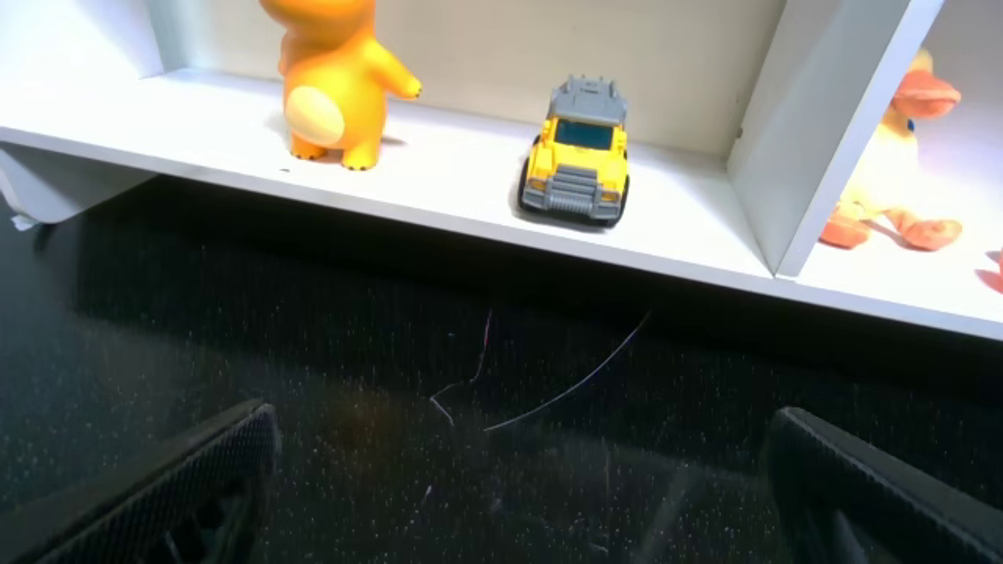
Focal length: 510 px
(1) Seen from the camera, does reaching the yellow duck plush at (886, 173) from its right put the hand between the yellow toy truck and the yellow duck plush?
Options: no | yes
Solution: no
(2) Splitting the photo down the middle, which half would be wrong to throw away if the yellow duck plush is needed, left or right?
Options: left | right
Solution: right
